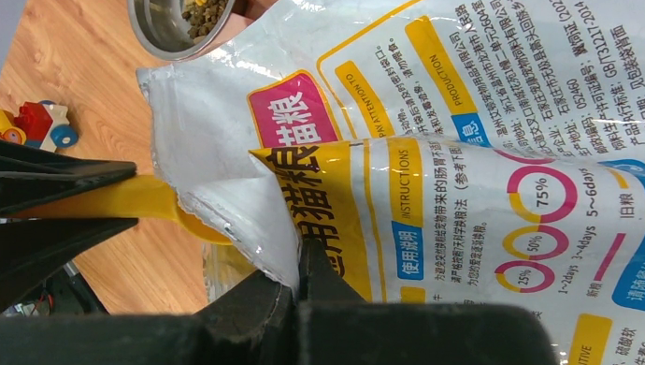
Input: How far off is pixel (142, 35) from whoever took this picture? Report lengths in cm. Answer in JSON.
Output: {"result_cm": 37.1}
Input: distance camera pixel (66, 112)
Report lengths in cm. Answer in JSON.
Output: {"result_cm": 48.9}
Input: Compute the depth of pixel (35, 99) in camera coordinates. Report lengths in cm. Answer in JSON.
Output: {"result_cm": 53.4}
